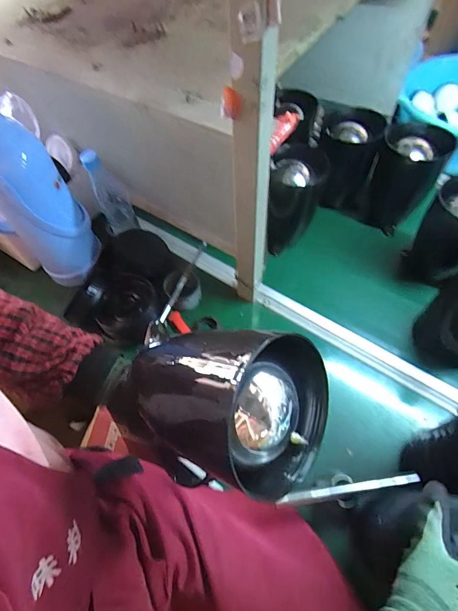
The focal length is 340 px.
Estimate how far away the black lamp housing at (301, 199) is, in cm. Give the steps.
Edge pixels: (288, 145), (278, 255)
Physical span: about 22.4 cm
Span in pixels = sqrt((288 - 278)^2 + (255 - 145)^2) = 110 px
Depth = focal length * physical span / span in pixels = 340 * 22.4 / 110 = 69.2 cm
